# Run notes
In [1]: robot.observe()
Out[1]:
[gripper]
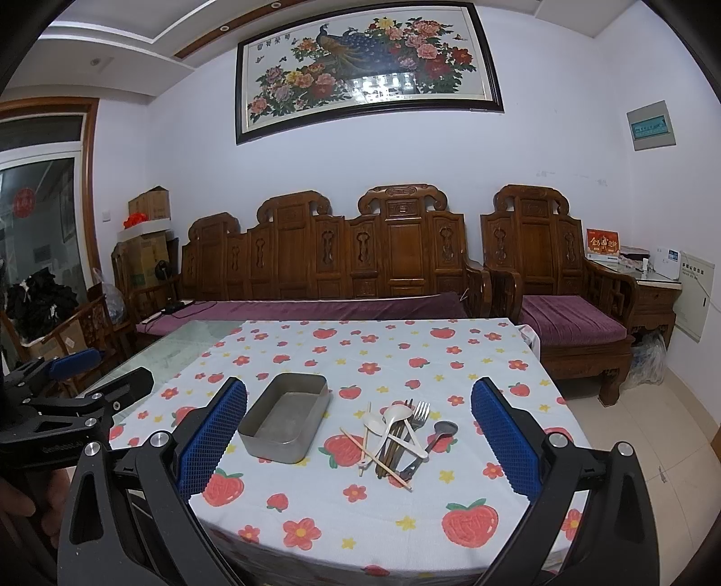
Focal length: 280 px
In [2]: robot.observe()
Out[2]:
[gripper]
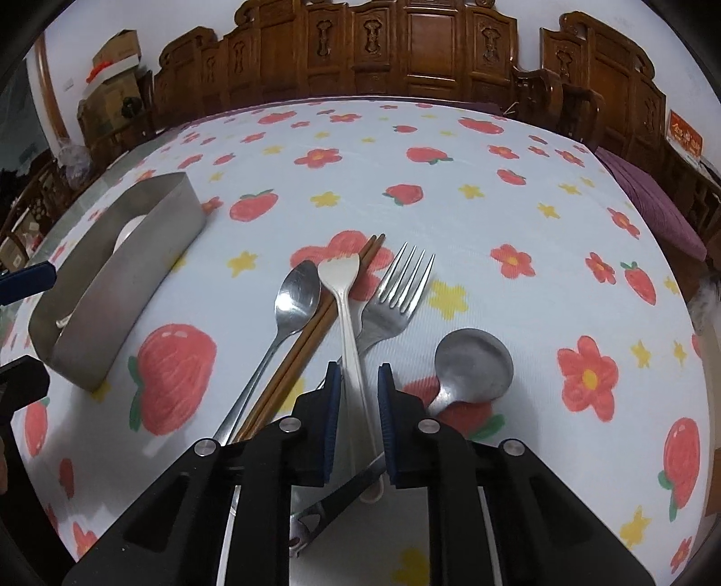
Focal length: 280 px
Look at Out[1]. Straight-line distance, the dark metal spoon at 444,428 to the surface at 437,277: 1.17 meters.
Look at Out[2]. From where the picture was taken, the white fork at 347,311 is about 0.14 meters away.
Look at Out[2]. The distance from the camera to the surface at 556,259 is 0.18 meters.
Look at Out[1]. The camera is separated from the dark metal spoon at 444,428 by 0.45 meters.
